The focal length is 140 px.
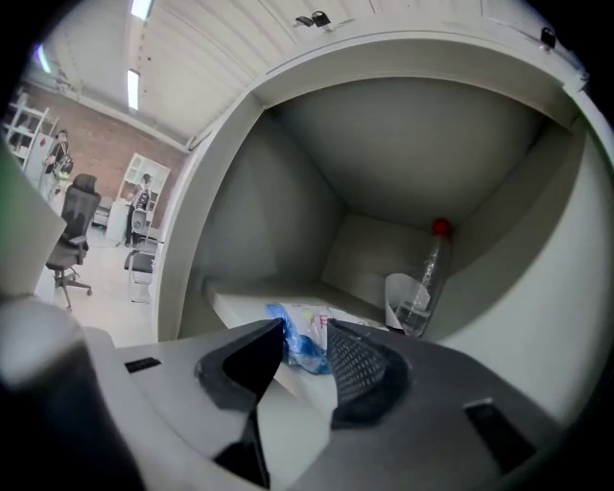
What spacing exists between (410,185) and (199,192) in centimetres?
26.3

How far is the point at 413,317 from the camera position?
0.22m

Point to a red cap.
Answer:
(441, 227)

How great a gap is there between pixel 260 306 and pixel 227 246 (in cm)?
8.7

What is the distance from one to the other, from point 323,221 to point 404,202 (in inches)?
7.19

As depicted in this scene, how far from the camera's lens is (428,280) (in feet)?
0.74

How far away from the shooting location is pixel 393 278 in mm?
265

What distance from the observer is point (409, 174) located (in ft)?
0.52

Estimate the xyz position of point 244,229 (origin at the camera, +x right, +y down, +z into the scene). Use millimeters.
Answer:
(-86, -23, 187)

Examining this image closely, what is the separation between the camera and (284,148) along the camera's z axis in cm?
19.1

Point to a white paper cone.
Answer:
[401, 303]

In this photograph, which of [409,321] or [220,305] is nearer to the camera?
[220,305]

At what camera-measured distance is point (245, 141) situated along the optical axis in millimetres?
145

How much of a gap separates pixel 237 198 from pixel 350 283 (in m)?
0.34

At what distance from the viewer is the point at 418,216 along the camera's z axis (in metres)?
0.26

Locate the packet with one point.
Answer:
(309,351)

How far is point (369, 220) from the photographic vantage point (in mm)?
391

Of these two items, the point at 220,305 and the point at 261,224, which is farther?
the point at 261,224

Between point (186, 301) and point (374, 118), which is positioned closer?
point (374, 118)

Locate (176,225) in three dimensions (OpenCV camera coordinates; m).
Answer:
(-0.111, -0.018, 0.098)
